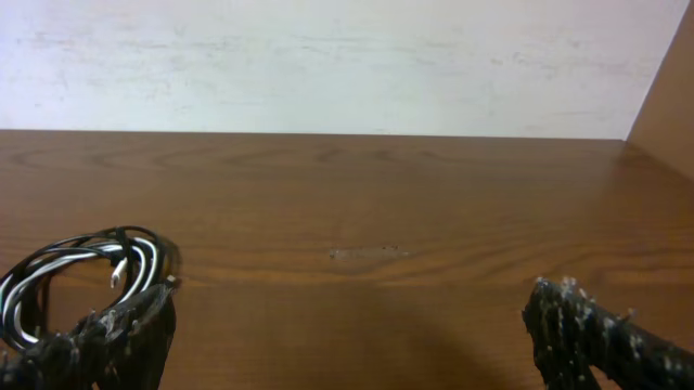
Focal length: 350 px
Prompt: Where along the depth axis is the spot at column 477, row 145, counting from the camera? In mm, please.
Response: About 598 millimetres

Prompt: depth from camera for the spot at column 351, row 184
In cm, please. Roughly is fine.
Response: About 47 centimetres

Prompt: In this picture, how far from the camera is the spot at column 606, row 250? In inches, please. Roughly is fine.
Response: About 15 inches

